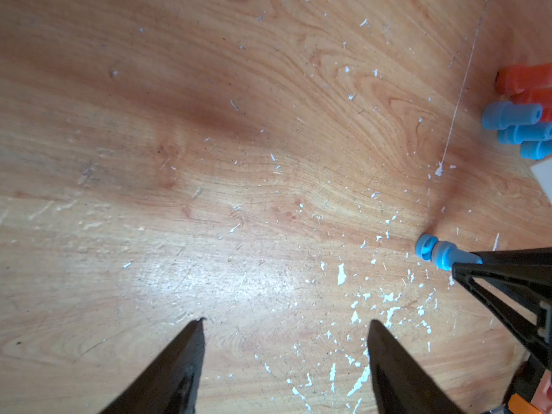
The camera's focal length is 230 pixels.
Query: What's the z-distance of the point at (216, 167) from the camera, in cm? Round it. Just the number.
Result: 15
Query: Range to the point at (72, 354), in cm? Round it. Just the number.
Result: 15
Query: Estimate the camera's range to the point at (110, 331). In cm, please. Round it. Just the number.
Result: 15
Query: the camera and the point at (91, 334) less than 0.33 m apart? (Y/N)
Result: Y
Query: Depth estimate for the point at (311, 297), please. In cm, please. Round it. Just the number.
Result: 20
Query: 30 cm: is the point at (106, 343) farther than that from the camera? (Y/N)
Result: N
